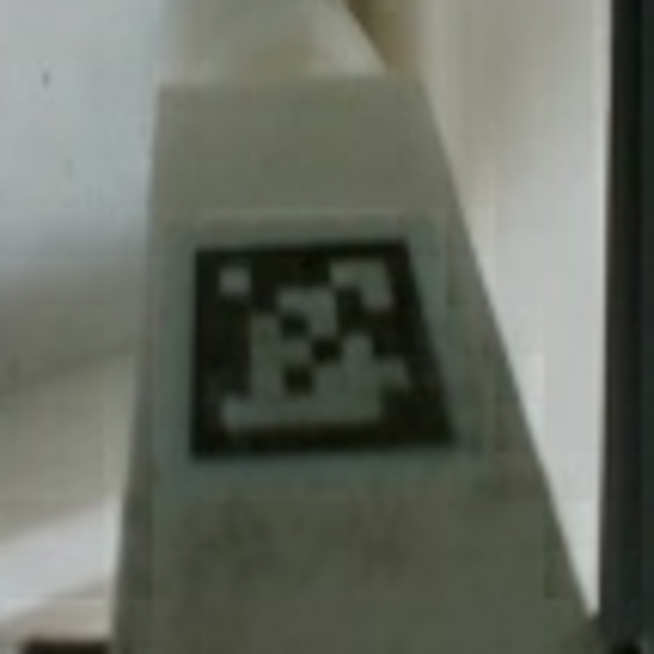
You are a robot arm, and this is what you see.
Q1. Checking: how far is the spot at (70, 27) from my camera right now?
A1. 5.5 in

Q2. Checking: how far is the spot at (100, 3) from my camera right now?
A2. 5.5 in

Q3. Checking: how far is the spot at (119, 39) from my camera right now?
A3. 5.6 in

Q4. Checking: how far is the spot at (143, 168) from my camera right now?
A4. 5.8 in

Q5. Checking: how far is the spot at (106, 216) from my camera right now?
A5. 5.8 in

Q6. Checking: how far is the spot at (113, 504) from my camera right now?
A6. 5.1 in

